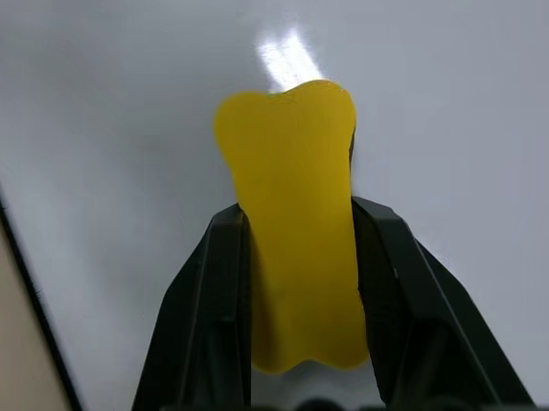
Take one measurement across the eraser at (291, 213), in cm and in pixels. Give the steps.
Real size ≈ 6.2 cm
Edges: (283, 92), (301, 361)
Apparent size = √((301 − 283)² + (361 − 92)²) = 270 px
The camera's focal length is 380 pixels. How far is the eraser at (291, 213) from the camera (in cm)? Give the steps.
Depth = focal length × real size ÷ apparent size = 380 × 6.2 ÷ 270 = 8.7 cm
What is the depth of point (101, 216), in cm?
11.3
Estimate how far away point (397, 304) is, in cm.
6.6
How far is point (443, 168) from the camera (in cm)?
10.2
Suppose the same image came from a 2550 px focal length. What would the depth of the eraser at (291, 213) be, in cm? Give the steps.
Depth = focal length × real size ÷ apparent size = 2550 × 6.2 ÷ 270 = 58.6 cm
